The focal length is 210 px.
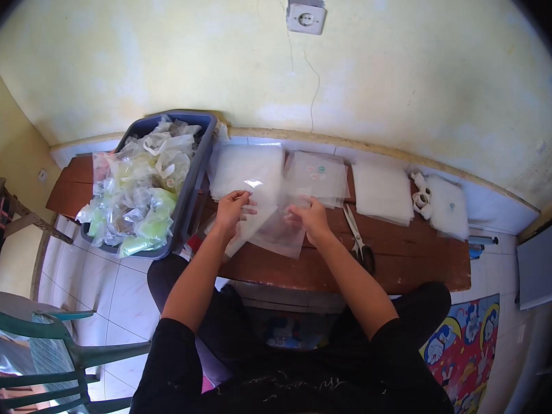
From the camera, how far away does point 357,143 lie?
680 millimetres

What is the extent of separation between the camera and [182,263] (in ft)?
1.58

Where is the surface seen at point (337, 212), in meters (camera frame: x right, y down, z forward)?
(0.182, 0.017, 0.614)

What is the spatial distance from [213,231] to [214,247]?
0.123 feet

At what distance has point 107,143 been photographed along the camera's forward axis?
73.8 centimetres

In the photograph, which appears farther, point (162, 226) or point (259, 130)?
point (259, 130)

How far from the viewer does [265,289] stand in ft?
2.64

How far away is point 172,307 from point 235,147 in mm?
555

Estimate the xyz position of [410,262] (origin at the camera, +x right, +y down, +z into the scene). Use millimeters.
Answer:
(412, 164, 532)

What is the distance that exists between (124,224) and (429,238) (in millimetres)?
898

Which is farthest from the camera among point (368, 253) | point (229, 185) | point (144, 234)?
point (229, 185)

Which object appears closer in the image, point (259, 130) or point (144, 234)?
point (144, 234)

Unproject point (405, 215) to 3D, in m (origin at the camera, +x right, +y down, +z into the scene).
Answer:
(0.423, 0.024, 0.598)

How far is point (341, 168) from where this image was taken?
67.6cm

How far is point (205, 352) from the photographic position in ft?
1.21

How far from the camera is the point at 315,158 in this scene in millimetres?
691

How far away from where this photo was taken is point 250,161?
0.69 meters

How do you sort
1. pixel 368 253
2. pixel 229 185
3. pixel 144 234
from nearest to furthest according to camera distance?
pixel 144 234 → pixel 368 253 → pixel 229 185

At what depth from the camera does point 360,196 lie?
2.075 feet

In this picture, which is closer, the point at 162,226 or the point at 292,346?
the point at 162,226

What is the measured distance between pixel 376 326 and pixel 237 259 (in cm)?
38.3

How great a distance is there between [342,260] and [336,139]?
1.447ft

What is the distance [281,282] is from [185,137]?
0.50 metres
